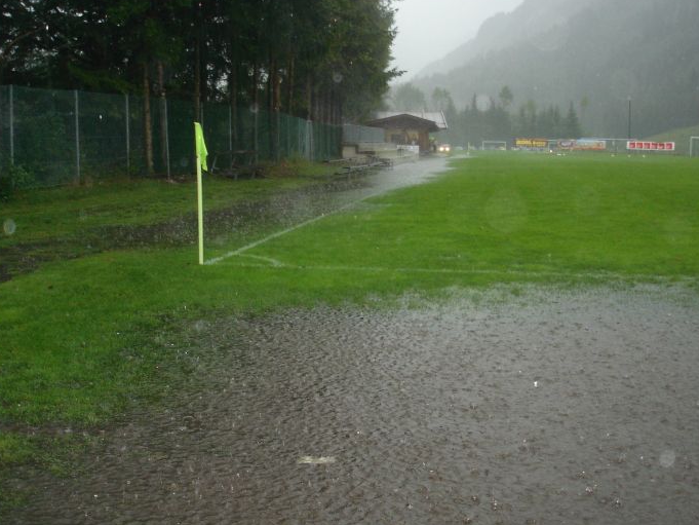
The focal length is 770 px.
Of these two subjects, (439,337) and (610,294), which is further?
(610,294)

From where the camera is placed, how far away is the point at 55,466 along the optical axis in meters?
3.94

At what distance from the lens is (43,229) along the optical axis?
13.9m

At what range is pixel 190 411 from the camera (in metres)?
4.77

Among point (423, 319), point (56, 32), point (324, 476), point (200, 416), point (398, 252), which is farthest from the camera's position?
point (56, 32)

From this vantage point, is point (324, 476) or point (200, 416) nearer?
point (324, 476)

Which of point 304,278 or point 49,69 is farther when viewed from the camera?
point 49,69

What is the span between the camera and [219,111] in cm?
3205

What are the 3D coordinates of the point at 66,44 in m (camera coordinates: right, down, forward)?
(-10.08, -7.75, 27.56)

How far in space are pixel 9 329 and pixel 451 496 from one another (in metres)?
4.70

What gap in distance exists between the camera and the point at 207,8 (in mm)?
29517

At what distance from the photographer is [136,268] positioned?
9.59 meters

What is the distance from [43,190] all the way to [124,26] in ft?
27.4

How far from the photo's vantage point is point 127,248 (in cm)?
1164

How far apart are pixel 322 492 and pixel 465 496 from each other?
2.21 ft

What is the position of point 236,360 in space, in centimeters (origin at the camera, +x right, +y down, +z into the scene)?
(-86, 74, 589)

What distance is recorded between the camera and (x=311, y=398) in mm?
5032

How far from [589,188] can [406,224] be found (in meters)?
13.5

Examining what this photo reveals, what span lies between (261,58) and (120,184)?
47.0 feet

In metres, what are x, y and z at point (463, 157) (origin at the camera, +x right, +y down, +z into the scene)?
(10.79, -9.91, 72.65)

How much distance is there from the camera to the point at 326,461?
13.1 feet

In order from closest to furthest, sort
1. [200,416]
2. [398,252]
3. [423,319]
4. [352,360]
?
[200,416] < [352,360] < [423,319] < [398,252]

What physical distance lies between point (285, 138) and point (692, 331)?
3506 cm
